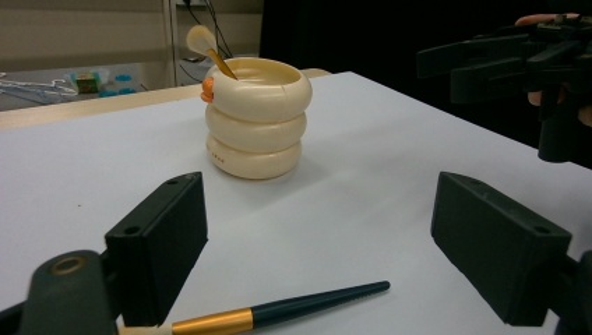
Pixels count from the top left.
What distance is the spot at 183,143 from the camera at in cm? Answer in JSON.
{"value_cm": 34.8}
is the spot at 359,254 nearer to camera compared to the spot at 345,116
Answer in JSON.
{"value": true}
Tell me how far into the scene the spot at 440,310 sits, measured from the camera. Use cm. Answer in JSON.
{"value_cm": 21.6}
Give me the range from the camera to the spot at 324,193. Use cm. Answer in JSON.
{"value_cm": 31.0}
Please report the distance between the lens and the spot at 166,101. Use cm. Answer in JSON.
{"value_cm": 47.2}
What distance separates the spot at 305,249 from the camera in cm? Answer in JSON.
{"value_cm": 24.5}
